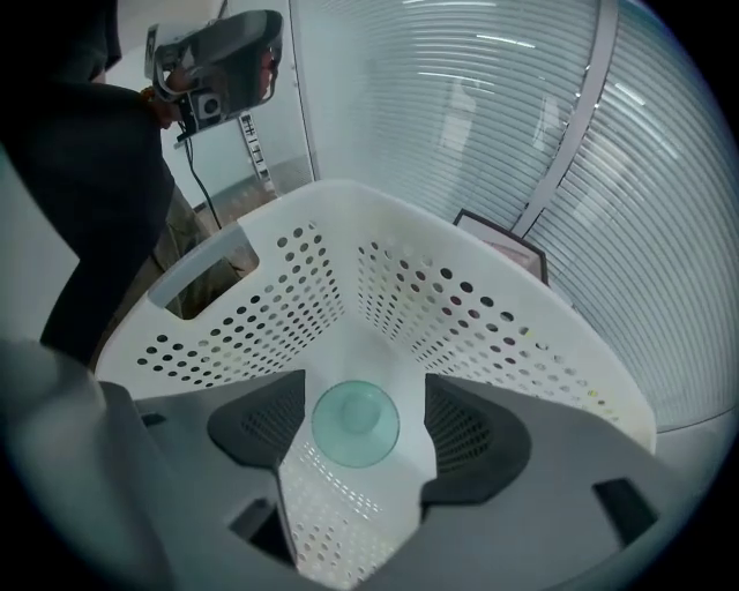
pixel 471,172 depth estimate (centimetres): 40
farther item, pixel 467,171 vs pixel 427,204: pixel 427,204
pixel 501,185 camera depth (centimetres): 36
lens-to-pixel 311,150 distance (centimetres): 87
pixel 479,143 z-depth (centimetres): 33
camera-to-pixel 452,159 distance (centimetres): 42
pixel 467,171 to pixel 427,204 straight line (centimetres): 20
